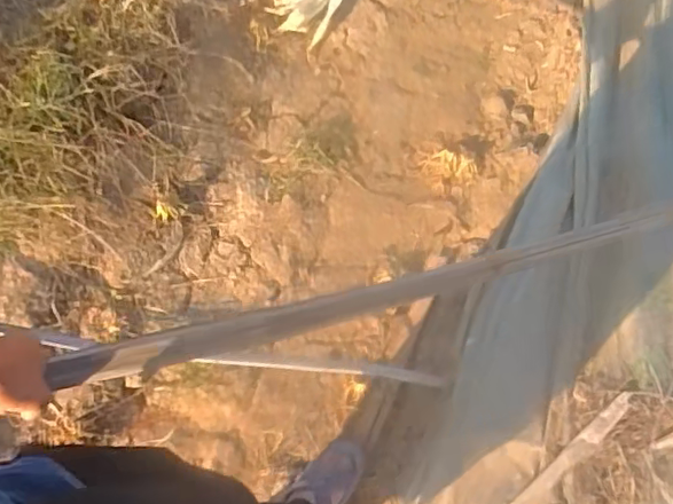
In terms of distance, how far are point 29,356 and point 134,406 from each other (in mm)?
768

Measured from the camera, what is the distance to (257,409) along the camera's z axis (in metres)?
1.35

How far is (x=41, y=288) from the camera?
144.0 centimetres

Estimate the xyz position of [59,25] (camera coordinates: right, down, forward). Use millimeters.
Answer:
(-697, -570, 1652)

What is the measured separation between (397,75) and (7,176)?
0.98 meters

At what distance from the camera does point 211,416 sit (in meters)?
1.37

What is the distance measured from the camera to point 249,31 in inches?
70.06

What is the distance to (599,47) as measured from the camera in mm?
1496

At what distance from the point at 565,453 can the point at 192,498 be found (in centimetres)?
72.3

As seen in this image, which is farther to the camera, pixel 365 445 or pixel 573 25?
pixel 573 25

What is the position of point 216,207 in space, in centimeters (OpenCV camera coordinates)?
(-28.8, -10.6, 155.6)

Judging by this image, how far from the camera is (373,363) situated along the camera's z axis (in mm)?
1351

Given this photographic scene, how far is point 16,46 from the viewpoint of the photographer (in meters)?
1.63

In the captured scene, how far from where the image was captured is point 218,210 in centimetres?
155.2

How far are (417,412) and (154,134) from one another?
0.93 metres

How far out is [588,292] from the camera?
47.90 inches

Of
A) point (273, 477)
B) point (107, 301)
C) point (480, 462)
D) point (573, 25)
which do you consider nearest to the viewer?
point (480, 462)

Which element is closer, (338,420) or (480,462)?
(480,462)

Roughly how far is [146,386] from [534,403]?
0.80 meters

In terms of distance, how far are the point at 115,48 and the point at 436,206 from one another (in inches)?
35.11

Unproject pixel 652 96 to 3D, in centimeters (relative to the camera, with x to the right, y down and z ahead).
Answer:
(72.3, -35.5, 143.8)

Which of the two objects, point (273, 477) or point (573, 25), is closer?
point (273, 477)

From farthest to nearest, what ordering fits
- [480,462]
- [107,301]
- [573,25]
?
[573,25]
[107,301]
[480,462]
